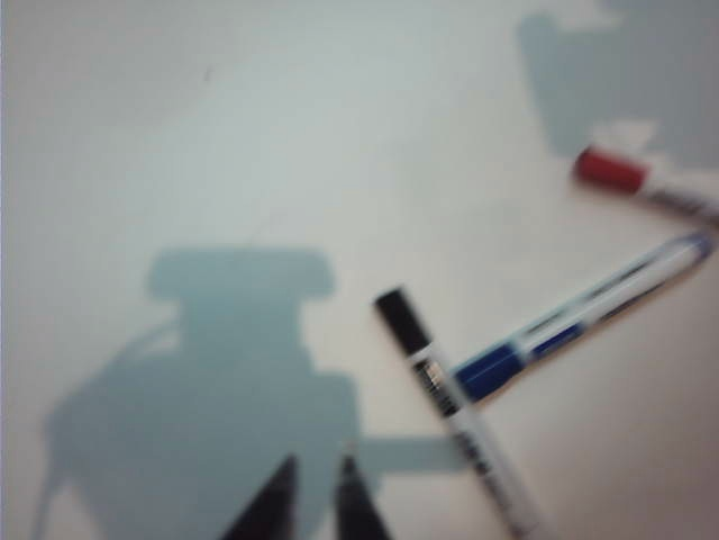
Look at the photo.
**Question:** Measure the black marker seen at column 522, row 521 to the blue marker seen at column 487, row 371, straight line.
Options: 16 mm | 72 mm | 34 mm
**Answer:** 72 mm

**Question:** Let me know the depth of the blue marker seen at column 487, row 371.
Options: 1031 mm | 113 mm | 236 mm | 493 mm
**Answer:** 236 mm

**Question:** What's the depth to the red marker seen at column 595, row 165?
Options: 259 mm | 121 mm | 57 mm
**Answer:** 259 mm

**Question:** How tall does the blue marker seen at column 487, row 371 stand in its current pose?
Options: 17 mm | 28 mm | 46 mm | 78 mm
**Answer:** 17 mm

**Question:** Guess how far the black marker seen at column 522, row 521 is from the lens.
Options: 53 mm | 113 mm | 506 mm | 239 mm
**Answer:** 239 mm

